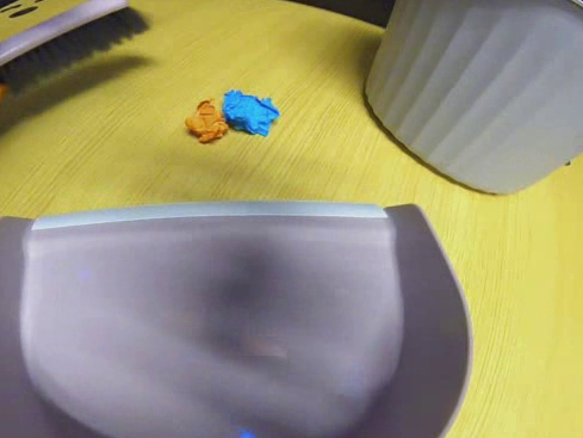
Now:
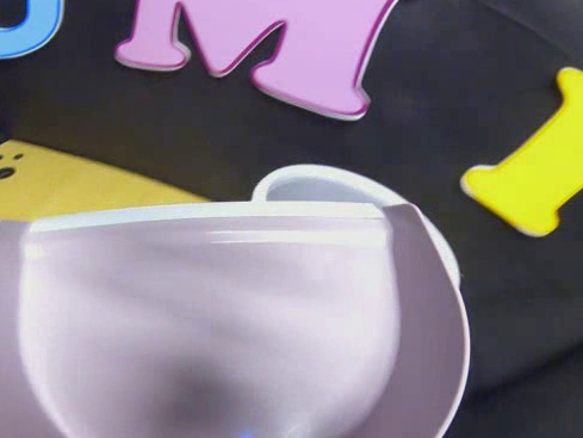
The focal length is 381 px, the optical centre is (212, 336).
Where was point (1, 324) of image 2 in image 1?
moved
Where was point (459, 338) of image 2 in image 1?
moved
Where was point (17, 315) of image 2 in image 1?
moved
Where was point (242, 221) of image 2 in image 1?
moved
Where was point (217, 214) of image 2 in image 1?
moved
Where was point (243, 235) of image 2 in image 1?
moved
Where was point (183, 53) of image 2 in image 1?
out of view
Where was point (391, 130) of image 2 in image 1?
out of view
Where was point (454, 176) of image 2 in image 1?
out of view
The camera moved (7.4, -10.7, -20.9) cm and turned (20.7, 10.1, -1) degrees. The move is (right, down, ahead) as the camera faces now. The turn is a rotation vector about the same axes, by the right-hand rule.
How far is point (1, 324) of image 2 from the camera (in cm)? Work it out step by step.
Match in image 1: it moved, so can't triangulate
Depth ≈ 16.0 cm
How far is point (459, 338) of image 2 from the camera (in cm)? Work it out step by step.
Match in image 1: it moved, so can't triangulate
Depth ≈ 13.2 cm
